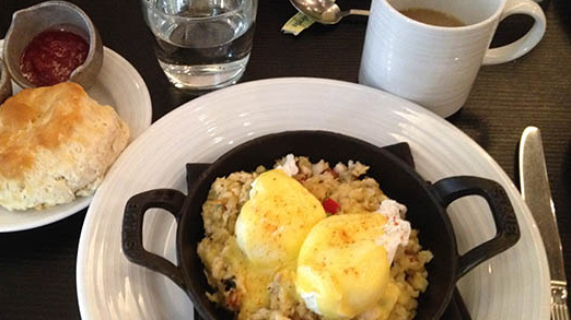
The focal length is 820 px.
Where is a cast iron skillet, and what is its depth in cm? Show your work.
Pixel: (392, 187)
Edge pixels: (123, 236), (516, 233)
Apparent span = sqrt((516 - 123)**2 + (236 - 233)**2) = 393 px
True span ~ 20.6 cm
Distance from the camera = focal length * true span / apparent span = 820 * 20.6 / 393 = 43.0 cm
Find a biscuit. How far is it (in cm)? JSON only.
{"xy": [46, 146], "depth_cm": 46.6}
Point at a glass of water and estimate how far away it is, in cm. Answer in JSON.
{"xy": [200, 12], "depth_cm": 58.5}
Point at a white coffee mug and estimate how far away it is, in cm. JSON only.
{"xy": [433, 46], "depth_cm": 46.5}
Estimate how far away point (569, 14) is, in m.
0.60
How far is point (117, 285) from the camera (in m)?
0.43
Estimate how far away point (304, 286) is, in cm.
39.9
